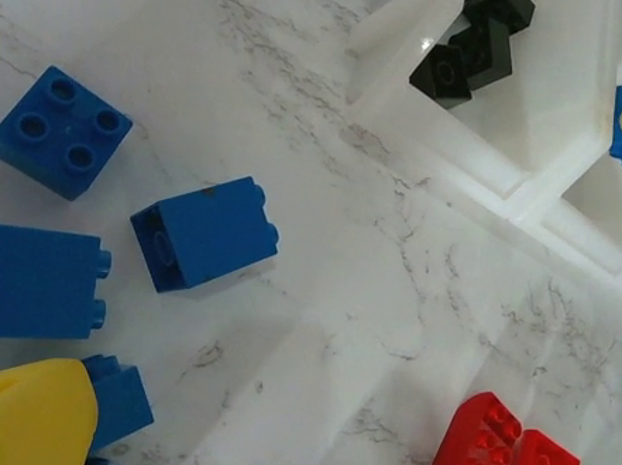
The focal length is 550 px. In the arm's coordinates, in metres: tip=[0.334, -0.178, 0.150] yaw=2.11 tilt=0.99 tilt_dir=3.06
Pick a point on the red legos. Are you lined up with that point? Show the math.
Red legos: at (501, 462)
Going straight down, the gripper lands at: (148, 370)
Error right in the picture ≈ 0.187 m
Error up in the picture ≈ -0.049 m
Picture right, in the arm's axes = (cos(yaw), sin(yaw)) = (cos(2.11), sin(2.11)) = (-0.513, 0.858)
Picture up, in the arm's axes = (-sin(yaw), cos(yaw)) = (-0.858, -0.513)
Move = error right × picture right + error up × picture up = 0.187 × (-0.513, 0.858) + (-0.049) × (-0.858, -0.513) = (-0.054, 0.186) m
New position = tip + move = (0.334, -0.178) + (-0.054, 0.186) = (0.280, 0.008) m
Length of the move = √((-0.054)² + 0.186²) = 0.194 m
Lined up (within 0.02 m)? 0.194 ≥ 0.02, so no
